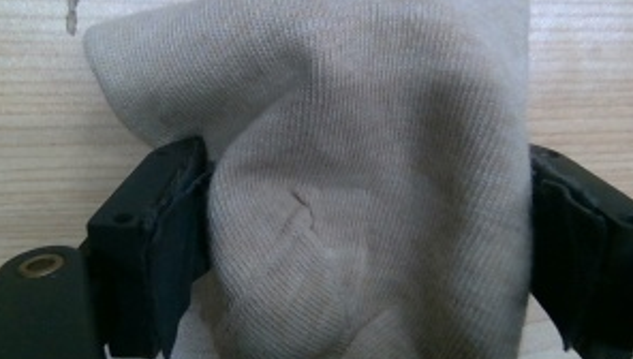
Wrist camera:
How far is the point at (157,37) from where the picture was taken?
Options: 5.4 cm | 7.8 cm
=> 7.8 cm
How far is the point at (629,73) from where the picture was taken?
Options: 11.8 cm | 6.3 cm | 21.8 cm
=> 11.8 cm
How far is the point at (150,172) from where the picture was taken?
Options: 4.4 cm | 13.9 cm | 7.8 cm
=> 7.8 cm
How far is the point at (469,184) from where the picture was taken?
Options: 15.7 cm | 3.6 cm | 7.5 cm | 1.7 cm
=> 7.5 cm
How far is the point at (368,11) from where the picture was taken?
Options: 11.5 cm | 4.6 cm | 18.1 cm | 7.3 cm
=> 7.3 cm
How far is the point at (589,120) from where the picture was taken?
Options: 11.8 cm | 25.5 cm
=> 11.8 cm
